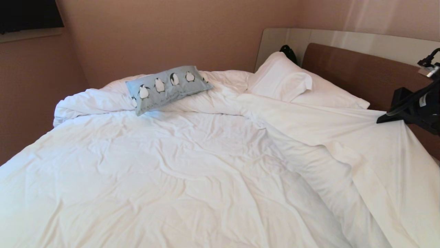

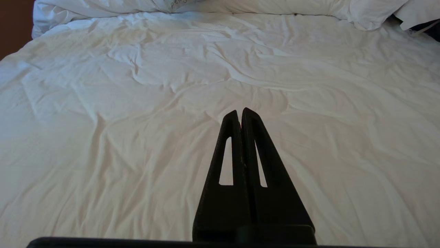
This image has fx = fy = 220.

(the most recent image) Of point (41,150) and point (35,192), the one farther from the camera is point (41,150).
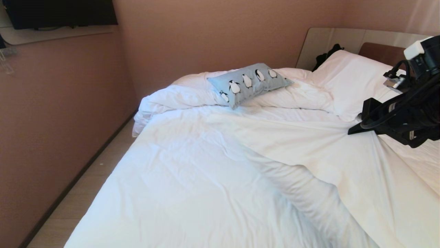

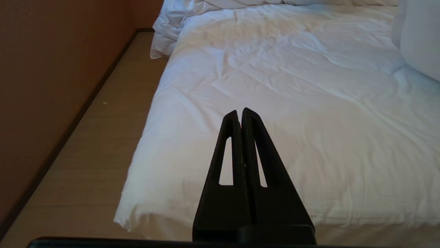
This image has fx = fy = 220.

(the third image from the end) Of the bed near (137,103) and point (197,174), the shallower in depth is point (197,174).
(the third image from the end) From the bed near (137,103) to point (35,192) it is 0.28 m.
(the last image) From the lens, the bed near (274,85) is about 0.62 m away.
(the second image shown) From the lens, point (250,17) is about 1.04 m away.
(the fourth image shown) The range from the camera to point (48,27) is 1.19 m.
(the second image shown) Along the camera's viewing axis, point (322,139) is 0.48 m out.
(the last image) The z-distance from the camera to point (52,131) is 1.20 m.
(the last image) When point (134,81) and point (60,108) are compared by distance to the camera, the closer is point (60,108).
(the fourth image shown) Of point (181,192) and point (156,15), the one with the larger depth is point (156,15).
